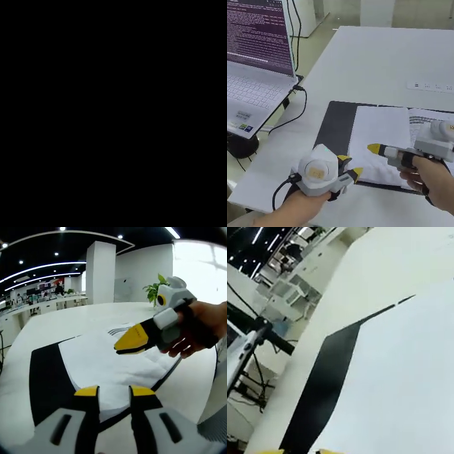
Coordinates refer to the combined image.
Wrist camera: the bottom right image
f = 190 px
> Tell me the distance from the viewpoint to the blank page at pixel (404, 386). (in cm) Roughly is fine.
Roughly 19 centimeters.
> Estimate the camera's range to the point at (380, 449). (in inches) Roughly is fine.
6 inches, roughly.
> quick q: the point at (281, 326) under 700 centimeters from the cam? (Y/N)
Y
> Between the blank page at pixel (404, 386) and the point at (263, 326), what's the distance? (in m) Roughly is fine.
Looks like 0.46 meters.
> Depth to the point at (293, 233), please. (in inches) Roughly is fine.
That's 195 inches.
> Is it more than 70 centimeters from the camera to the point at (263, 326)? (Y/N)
N
